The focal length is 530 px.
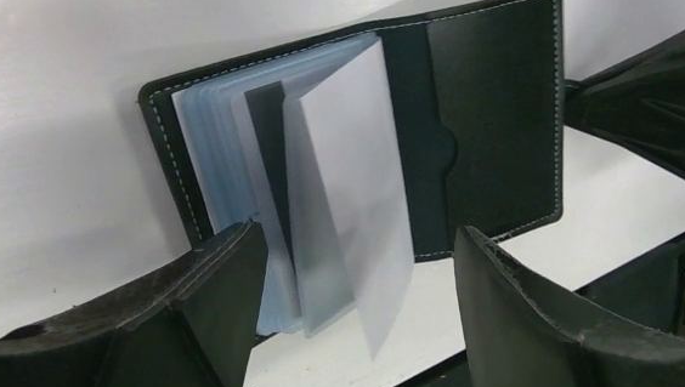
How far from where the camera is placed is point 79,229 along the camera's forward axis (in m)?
0.166

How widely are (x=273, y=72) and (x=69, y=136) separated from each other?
0.062 m

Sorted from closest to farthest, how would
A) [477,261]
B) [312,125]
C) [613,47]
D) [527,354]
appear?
[527,354] → [477,261] → [312,125] → [613,47]

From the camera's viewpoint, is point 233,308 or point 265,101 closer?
point 233,308

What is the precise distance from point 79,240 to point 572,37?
0.720 feet

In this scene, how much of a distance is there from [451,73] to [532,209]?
0.250 ft

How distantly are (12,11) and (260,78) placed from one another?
65 millimetres

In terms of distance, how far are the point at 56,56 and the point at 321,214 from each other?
0.085 m

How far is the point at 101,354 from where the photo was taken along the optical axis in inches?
2.64

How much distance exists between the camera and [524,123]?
0.688 ft

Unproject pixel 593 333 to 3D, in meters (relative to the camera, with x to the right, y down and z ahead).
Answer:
(0.035, 0.020, 0.072)

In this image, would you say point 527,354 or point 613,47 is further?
point 613,47

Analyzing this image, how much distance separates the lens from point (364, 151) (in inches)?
6.75

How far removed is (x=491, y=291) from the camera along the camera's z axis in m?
0.100

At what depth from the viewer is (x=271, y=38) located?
0.173 meters

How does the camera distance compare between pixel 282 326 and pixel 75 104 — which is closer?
pixel 75 104

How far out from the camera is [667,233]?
13.28 inches

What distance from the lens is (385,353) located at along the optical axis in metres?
0.248

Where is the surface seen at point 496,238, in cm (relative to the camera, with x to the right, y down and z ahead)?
(6.8, 2.0, 22.9)

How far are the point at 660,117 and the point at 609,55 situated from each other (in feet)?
0.214

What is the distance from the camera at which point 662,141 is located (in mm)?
207

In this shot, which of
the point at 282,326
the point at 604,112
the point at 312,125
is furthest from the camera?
the point at 604,112

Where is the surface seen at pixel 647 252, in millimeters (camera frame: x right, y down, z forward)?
(201, 39, 334)
